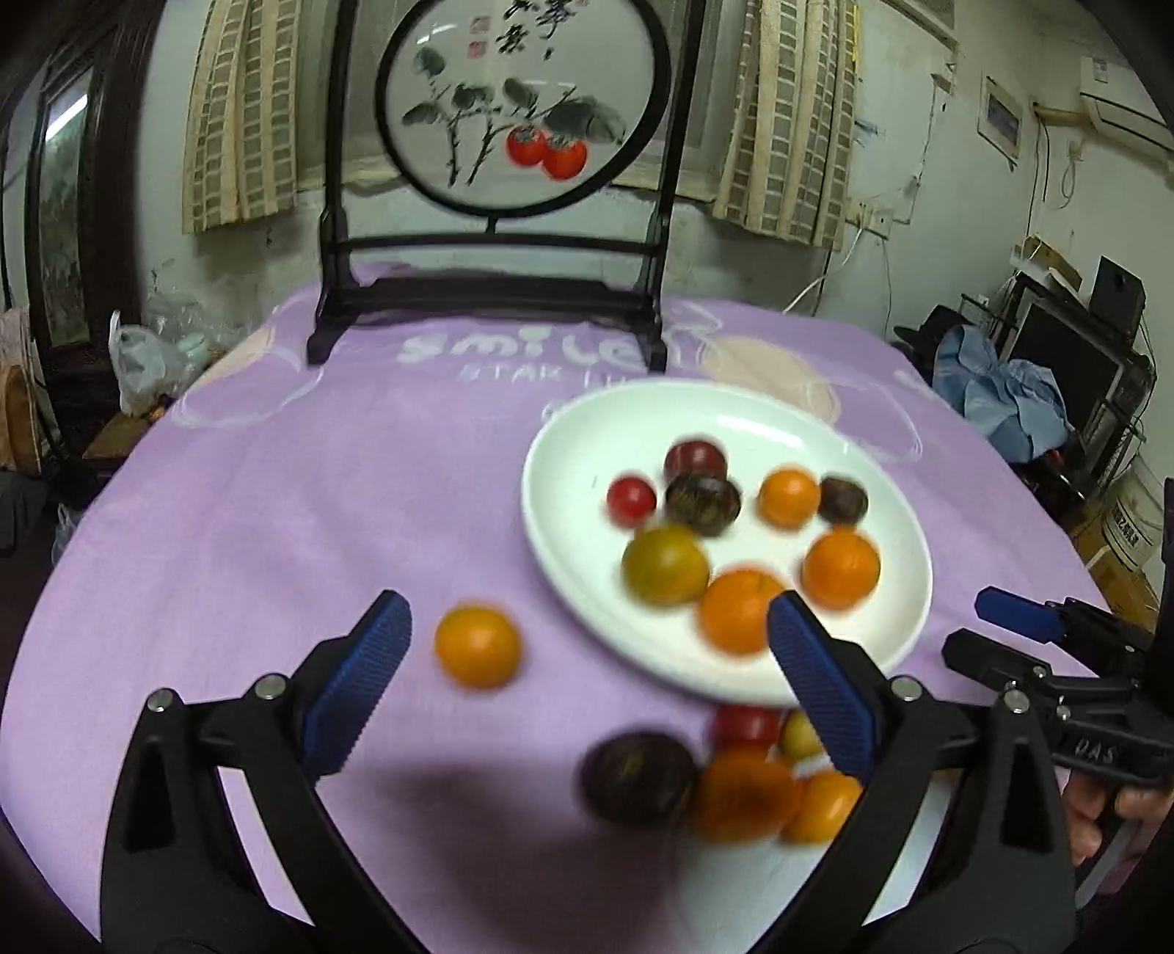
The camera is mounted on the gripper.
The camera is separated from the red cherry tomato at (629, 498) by 10 inches.
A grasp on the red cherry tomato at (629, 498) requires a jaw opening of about 1 inch.
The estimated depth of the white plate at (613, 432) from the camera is 12 inches.
